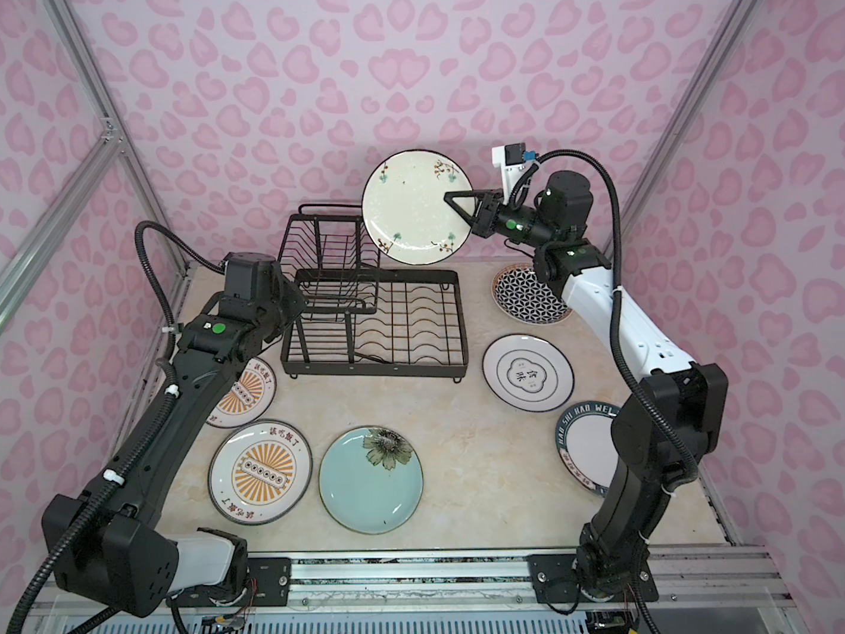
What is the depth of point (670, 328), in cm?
103.0
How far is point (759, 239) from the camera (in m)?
0.791
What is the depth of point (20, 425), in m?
0.719
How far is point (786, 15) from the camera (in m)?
0.728
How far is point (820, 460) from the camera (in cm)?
68.9
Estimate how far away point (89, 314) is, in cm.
89.6
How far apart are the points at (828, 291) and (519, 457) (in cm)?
56.0
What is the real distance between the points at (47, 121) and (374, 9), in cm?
61.5
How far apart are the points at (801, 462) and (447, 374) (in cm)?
59.7
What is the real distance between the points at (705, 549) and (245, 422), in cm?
87.5
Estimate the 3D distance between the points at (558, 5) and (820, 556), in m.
1.002
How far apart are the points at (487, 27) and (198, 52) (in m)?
0.553
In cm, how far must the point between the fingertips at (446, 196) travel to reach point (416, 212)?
5.9
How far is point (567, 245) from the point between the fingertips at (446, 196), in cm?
22.0
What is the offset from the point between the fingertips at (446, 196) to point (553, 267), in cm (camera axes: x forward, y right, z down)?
-12.9, 13.2, 13.1
